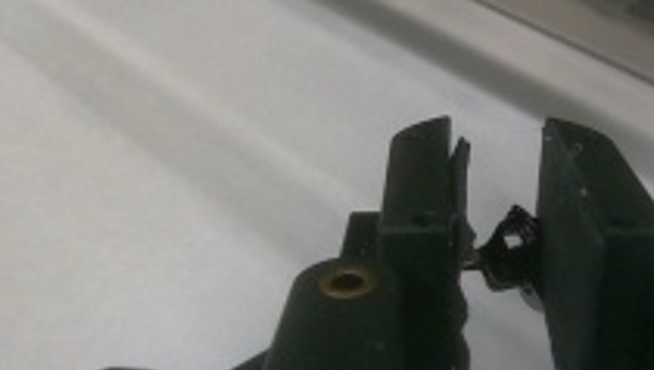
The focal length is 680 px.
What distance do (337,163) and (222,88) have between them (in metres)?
0.045

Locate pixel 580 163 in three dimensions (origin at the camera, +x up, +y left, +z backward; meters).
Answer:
(0.003, -0.032, -0.083)

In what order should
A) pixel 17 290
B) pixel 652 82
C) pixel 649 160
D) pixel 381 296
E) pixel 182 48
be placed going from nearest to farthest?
pixel 381 296
pixel 652 82
pixel 649 160
pixel 17 290
pixel 182 48

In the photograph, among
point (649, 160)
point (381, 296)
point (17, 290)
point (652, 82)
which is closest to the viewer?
point (381, 296)

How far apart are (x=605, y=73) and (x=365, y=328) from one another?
0.143 meters

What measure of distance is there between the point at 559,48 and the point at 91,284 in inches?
5.51

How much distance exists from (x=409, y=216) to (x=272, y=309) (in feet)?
0.318

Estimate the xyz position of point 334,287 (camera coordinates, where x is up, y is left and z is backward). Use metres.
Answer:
(-0.011, -0.001, -0.074)

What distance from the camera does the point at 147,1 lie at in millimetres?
227

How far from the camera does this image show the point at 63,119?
21.0 cm

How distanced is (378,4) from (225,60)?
0.049 meters

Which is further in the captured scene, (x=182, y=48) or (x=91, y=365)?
(x=182, y=48)

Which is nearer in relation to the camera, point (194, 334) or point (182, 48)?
point (194, 334)

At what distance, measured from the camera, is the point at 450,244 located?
0.245 feet

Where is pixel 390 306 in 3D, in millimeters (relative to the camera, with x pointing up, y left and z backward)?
(-12, -7, -68)

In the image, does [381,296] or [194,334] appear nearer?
[381,296]

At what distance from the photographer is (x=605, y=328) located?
2.86 inches

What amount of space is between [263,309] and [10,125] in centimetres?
10.0

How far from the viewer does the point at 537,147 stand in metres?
0.173

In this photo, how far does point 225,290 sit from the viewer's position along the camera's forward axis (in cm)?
17.3

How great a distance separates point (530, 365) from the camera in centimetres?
14.8

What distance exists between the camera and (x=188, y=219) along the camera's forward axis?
0.606ft

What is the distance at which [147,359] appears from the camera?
169mm
